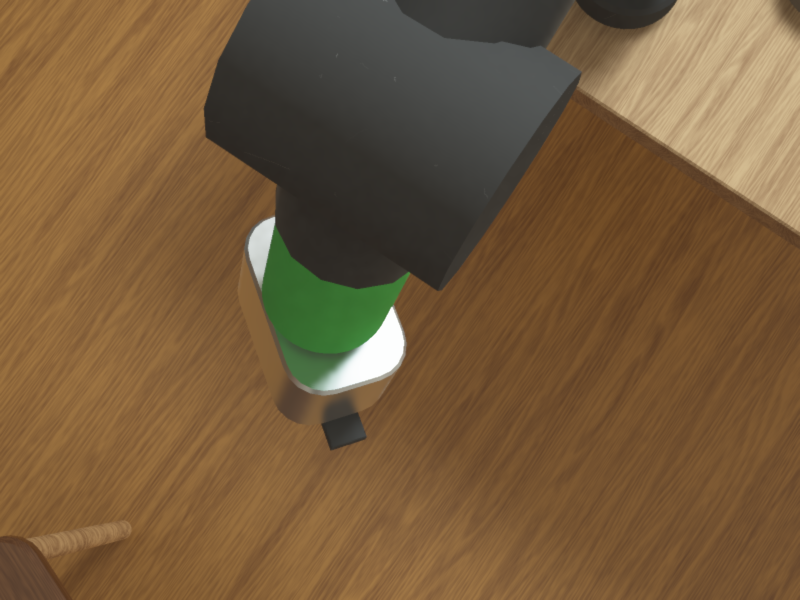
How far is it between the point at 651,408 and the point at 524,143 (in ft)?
4.58

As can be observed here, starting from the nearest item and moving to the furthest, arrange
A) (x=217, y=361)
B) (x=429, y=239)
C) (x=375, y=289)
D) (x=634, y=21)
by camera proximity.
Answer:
(x=429, y=239)
(x=375, y=289)
(x=634, y=21)
(x=217, y=361)

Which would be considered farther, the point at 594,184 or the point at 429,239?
the point at 594,184

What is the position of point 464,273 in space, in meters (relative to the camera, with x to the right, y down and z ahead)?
(0.099, -0.041, 1.646)

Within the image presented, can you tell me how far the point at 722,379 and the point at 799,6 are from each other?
2.652 ft

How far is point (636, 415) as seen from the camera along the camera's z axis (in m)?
1.61

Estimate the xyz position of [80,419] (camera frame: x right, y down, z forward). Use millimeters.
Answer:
(-481, 180, 1610)

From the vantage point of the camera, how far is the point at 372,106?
281 mm

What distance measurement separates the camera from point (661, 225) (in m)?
1.66

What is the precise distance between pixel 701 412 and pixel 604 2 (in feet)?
2.90

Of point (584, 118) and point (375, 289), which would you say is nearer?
point (375, 289)

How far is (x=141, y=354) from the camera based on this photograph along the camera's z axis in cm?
162.6

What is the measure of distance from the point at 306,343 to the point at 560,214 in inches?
49.97

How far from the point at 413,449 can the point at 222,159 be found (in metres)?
0.54

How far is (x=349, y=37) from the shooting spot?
282 millimetres

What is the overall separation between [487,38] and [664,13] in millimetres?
676

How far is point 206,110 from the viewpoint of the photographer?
30.1 centimetres

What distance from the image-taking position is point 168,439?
160.6 centimetres

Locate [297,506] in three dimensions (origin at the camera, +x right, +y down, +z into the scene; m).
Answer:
(-0.152, 0.307, 1.591)

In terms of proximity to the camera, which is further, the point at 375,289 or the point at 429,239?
the point at 375,289

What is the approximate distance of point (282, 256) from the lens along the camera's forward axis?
1.268 feet

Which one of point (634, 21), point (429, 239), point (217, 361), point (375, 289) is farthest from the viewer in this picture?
point (217, 361)

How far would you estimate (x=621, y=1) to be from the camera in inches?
35.04
